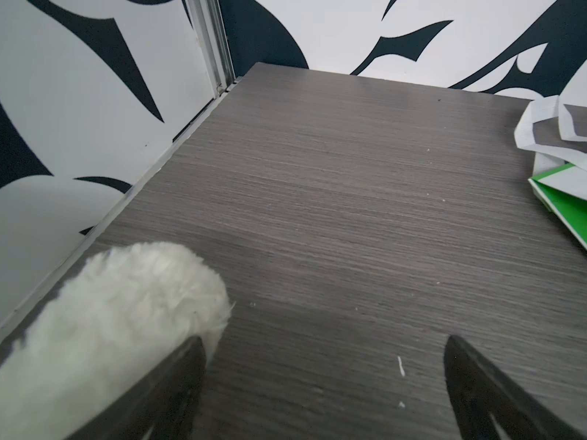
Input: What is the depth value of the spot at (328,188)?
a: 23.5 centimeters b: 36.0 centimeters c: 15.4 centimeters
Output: a: 23.5 centimeters
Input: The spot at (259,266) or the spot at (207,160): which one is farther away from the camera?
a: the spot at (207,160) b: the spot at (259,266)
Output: a: the spot at (207,160)
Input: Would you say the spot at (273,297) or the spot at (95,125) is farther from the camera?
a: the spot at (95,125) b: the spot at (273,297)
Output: a: the spot at (95,125)
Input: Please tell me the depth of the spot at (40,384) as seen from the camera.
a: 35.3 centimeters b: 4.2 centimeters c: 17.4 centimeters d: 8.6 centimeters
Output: d: 8.6 centimeters
